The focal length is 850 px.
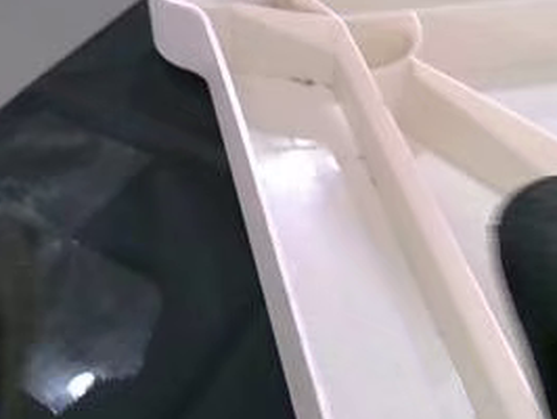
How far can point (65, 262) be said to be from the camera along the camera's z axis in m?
0.281

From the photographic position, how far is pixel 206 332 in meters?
0.266

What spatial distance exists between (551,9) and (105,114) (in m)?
0.179

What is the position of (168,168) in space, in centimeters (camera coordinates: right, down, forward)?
(-4.1, -1.5, 31.4)

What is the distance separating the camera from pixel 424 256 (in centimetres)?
26.3

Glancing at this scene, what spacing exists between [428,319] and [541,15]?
14.4cm

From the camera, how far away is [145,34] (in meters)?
0.367

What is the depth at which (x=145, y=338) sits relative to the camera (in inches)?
10.33

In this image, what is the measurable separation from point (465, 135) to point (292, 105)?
0.063m

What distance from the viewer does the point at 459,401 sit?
24.4 centimetres

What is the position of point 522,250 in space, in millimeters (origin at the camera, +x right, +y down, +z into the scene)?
(27, 4, 98)

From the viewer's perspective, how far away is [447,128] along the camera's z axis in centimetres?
30.3

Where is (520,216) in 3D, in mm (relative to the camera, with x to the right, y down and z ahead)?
(27, 1, 101)

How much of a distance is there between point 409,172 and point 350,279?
3.9cm

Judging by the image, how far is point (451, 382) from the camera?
24.7cm

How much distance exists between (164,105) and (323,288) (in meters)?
0.115

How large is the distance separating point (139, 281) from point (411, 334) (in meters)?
0.087

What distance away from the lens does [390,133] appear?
28.3cm
